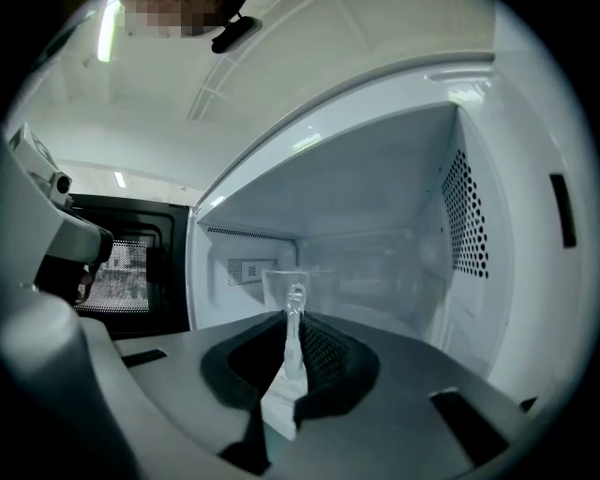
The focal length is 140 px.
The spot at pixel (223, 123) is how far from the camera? The spot at pixel (223, 123) is at a depth of 2007 mm.
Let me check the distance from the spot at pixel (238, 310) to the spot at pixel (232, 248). Between the spot at pixel (238, 310) and the spot at pixel (232, 248), the distance is 127 mm.
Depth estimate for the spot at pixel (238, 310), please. The range from the camera to the spot at pixel (238, 310) is 257 mm.
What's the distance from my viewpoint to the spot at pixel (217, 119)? From where the picture was taken, the spot at pixel (217, 119) is about 1903 mm away.
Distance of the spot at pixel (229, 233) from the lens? The z-distance from the camera to the spot at pixel (229, 233) is 244 mm.
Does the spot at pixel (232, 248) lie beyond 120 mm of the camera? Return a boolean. True
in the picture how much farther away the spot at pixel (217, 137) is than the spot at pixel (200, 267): Behind the spot at pixel (200, 267), at a greater camera distance, sits the spot at pixel (217, 137), by 1869 mm.
